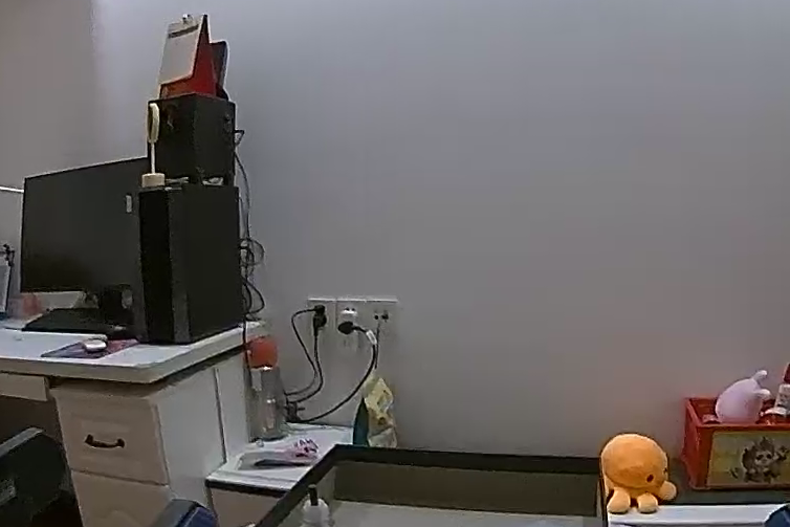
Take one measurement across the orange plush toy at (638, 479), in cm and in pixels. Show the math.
Physical size ~ 16.7 cm
Edges: (631, 433), (643, 512)
Size in the image = sqrt((643 - 631)**2 + (512 - 433)**2) = 80 px
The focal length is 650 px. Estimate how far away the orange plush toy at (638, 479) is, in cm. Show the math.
Distance from the camera = focal length * physical size / size in the image = 650 * 16.7 / 80 = 135.7 cm
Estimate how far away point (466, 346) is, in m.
1.593
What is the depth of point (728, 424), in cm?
132.5
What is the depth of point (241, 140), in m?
1.595
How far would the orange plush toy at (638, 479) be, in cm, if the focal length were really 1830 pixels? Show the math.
Distance from the camera = focal length * physical size / size in the image = 1830 * 16.7 / 80 = 382.0 cm
